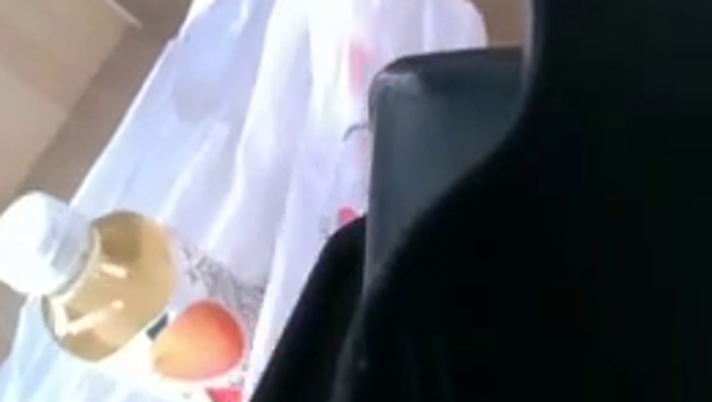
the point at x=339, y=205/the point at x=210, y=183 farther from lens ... the point at x=210, y=183
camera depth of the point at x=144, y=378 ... 41.4 cm
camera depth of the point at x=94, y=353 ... 39.8 cm
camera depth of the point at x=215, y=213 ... 53.2 cm
